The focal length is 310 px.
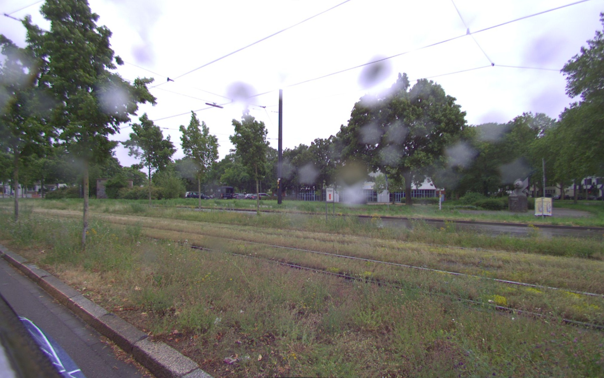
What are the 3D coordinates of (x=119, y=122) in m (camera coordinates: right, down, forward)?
(-4.41, -1.58, 7.76)

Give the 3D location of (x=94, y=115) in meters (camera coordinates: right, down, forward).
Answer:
(-4.66, -1.61, 7.21)

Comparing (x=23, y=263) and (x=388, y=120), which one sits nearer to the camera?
(x=23, y=263)

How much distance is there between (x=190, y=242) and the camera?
30.8ft

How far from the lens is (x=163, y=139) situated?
81.7ft

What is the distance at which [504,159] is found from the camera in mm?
45594

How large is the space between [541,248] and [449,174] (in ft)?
71.9

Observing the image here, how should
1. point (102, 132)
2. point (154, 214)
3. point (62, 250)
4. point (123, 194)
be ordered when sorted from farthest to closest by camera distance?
point (123, 194), point (154, 214), point (102, 132), point (62, 250)

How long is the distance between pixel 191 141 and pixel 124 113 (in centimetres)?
1272

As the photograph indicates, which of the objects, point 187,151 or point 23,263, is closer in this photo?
point 23,263

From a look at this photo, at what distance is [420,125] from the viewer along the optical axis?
84.6ft

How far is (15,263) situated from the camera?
620cm

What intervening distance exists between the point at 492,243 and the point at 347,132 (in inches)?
1173

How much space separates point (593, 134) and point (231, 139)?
1342 inches

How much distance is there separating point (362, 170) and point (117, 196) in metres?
36.5

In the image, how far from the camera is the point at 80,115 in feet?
23.3

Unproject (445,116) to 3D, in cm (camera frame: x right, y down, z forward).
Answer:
(1291, -605, 2732)

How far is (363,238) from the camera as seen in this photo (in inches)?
393

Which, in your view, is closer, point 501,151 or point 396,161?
point 396,161

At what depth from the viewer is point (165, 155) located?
23.8 meters

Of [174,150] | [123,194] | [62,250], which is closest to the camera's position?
[62,250]

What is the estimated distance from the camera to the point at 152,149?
24.0 meters

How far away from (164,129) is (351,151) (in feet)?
64.5
